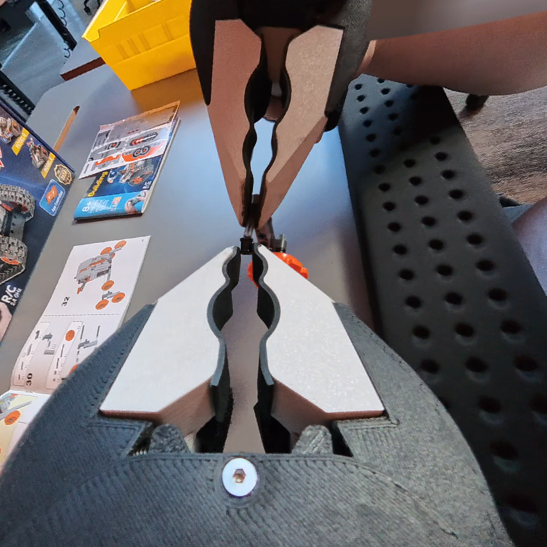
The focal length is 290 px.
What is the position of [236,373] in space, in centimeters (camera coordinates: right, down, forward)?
(-3.3, 8.2, 23.6)

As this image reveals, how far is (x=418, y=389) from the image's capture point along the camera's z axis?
7.2 cm

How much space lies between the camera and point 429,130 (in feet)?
0.90

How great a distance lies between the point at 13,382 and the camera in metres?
0.28

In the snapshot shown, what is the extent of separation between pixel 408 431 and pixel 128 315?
0.29 m

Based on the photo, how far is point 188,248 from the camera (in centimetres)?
31.3

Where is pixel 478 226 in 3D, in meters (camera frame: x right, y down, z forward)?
(0.144, -0.034, 0.222)

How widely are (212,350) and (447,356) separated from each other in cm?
16.6

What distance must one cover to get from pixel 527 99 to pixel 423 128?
1.28 meters

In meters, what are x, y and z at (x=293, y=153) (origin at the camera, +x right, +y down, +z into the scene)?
(0.008, -0.060, 0.147)

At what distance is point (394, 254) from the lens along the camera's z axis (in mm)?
227

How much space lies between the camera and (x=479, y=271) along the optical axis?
20.7cm

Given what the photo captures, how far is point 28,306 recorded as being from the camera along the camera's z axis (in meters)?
0.34

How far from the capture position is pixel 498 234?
0.710 feet

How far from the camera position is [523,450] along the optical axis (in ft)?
0.53

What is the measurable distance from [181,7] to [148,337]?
21.69 inches

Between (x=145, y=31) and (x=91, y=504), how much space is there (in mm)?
618

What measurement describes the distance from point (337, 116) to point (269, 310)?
0.455ft
